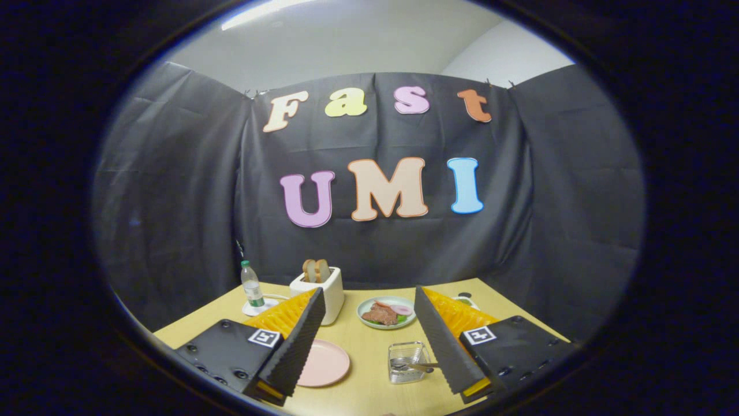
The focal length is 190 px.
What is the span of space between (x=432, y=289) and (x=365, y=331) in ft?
1.26

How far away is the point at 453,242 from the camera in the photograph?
839 millimetres

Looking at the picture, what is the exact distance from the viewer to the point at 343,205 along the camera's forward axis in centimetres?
88.7

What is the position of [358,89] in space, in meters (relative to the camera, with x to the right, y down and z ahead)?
(-0.093, -0.860, 0.889)

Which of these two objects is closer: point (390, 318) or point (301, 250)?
point (390, 318)

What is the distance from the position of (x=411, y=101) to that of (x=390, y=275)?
107.9cm

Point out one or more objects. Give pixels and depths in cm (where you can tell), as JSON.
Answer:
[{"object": "pink plate", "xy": [325, 363]}, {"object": "wooden table", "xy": [369, 346], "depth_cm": 39.7}, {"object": "wire cutlery holder", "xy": [407, 357]}]

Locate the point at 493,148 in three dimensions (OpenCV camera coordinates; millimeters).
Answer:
(650, -418, 813)

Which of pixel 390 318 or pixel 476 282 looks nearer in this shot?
pixel 390 318

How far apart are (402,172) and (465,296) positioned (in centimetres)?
68.1

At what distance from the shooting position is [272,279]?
0.91 m

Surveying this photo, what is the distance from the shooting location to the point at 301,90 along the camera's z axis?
92.1 cm

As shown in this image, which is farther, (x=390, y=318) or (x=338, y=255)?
(x=338, y=255)

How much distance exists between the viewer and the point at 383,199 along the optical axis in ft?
2.86

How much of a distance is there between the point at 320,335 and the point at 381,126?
1059mm

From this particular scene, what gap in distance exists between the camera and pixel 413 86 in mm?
859

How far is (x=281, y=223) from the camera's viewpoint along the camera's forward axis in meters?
0.92

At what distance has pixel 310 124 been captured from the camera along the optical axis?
2.978 feet
